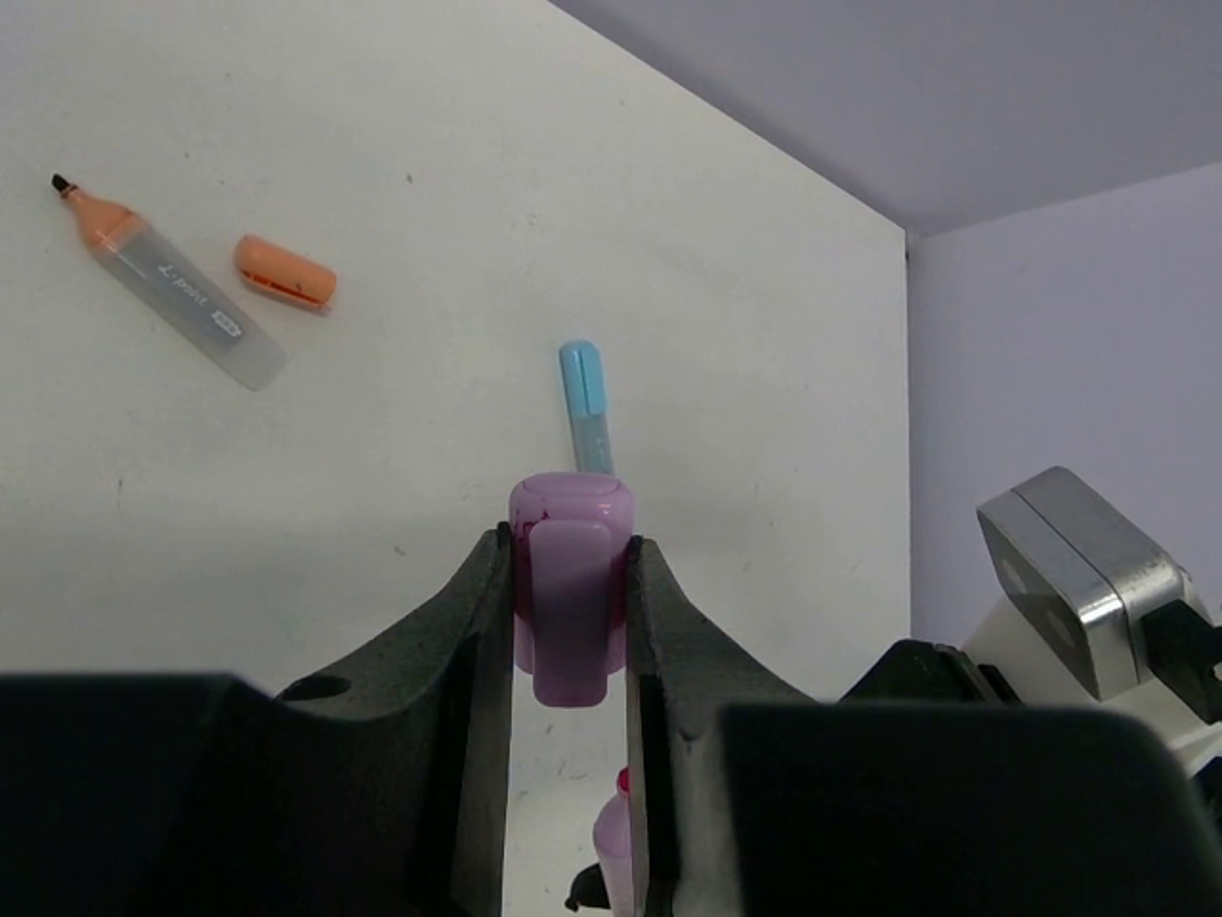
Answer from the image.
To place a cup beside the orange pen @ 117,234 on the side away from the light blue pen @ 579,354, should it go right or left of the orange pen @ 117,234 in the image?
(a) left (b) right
(a) left
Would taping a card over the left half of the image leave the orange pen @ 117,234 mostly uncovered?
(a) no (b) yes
(a) no
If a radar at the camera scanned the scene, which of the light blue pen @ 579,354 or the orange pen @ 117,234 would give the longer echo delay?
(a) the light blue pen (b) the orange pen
(a) the light blue pen
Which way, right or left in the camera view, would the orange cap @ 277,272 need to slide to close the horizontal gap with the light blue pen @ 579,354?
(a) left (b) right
(b) right
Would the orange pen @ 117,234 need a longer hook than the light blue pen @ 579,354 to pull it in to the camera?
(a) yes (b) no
(b) no
